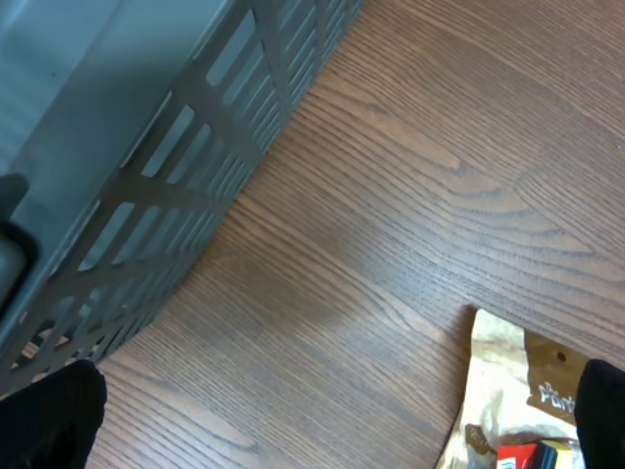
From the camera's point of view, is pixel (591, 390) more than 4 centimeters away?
Yes.
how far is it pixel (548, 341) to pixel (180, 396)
Roughly 30.0 centimeters.
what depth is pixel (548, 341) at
Roughly 32.4 centimeters.
